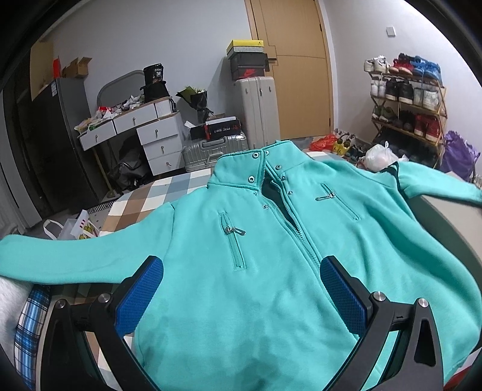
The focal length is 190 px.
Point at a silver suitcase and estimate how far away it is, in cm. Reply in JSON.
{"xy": [199, 154], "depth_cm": 117.8}
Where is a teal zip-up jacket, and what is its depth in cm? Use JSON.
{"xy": [241, 312], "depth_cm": 19.1}
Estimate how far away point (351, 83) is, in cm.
140.3
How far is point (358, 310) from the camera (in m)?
0.06
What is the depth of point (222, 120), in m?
1.13
